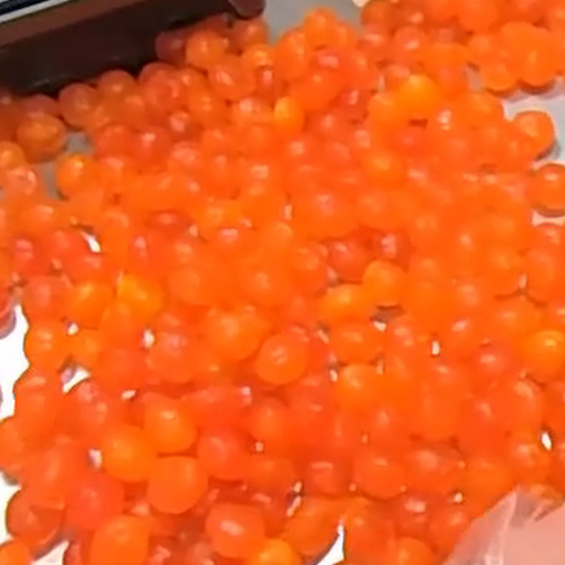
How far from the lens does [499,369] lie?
1.929ft

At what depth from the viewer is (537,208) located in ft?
2.192

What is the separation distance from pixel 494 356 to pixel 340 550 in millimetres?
143

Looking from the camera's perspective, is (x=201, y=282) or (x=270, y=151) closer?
(x=201, y=282)

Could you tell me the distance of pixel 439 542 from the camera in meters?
0.526

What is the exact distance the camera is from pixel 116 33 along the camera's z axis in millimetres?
710

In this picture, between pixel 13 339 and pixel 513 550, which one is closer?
pixel 513 550

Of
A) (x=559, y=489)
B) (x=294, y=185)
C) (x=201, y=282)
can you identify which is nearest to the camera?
(x=559, y=489)

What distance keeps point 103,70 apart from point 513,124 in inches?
11.57

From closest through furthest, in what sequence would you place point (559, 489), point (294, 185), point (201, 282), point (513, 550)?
point (513, 550) → point (559, 489) → point (201, 282) → point (294, 185)

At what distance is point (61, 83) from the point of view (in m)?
0.720

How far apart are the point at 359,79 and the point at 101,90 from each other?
0.594ft

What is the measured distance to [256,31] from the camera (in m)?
0.748

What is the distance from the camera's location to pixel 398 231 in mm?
640

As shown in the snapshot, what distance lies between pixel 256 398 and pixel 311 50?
28.4 cm

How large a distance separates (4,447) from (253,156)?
246 millimetres

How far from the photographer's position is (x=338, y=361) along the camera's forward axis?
1.985 ft

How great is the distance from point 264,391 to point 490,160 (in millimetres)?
238

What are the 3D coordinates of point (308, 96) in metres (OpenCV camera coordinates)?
(0.018, -0.127, 0.691)

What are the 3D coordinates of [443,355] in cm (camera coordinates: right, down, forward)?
(9.4, 4.2, 59.7)

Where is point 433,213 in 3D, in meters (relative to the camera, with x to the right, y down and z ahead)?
(0.094, -0.043, 0.637)

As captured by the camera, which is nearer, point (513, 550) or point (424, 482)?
point (513, 550)

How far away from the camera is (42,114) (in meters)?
0.709
